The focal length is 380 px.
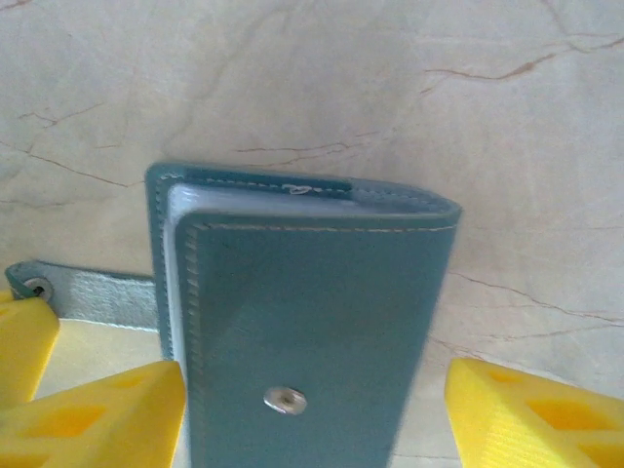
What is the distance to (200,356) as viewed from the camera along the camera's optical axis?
0.095 m

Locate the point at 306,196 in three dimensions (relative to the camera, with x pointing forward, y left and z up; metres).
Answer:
(0.104, 0.000, 0.010)

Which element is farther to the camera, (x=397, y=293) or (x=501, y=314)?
(x=501, y=314)

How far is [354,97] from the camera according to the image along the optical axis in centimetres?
9.8

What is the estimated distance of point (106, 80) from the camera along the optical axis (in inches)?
4.01

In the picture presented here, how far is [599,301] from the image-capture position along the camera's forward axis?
0.379 ft

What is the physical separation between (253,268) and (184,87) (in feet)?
0.171

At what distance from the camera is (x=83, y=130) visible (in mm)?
108

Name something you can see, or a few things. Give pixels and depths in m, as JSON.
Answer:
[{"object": "teal wallet", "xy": [312, 312], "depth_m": 0.095}]

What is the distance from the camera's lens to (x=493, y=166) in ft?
0.334

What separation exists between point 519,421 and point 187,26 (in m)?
0.110

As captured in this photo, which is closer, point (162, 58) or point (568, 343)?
point (162, 58)

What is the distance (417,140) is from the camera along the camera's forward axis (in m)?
0.101

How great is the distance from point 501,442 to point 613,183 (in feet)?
0.250

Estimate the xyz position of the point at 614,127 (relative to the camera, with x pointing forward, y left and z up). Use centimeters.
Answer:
(9.5, -7.7, 2.7)

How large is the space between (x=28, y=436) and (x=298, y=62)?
0.307 ft

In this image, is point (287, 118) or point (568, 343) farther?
point (568, 343)

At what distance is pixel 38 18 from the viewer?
0.318 feet
